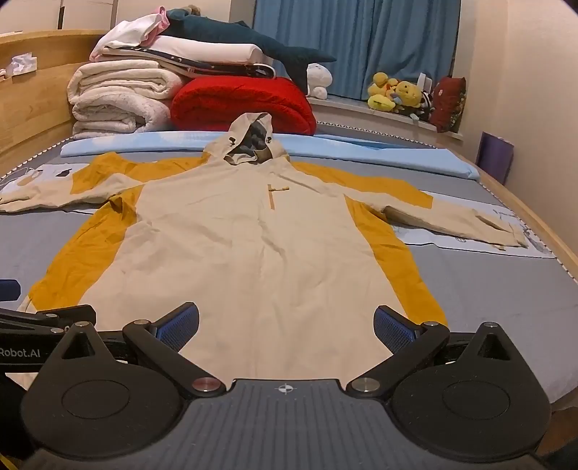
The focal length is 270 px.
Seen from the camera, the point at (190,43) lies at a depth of 87.8 cm.
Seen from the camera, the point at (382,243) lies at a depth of 46.1 cm.
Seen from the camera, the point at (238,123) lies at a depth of 87.3 cm.
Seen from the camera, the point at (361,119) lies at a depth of 139.1 cm.
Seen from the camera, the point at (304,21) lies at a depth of 157.2 cm.
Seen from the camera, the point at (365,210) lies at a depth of 55.9 cm.
